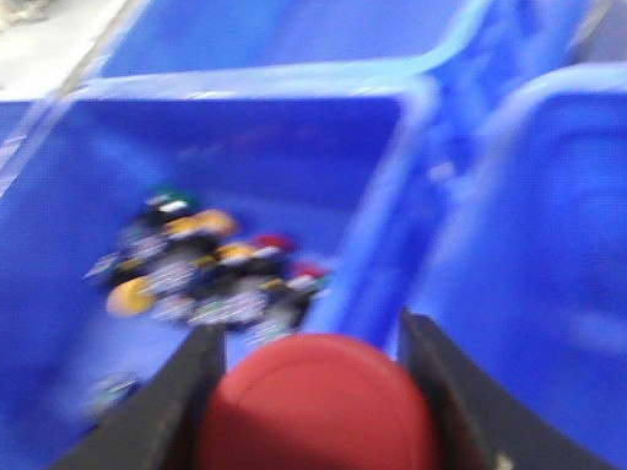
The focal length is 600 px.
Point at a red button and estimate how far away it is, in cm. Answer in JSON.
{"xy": [319, 422], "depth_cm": 9.0}
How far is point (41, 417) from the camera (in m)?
0.56
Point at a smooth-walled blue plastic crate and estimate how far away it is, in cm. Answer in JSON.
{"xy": [558, 275], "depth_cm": 35.7}
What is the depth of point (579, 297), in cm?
36.9
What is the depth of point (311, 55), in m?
0.70
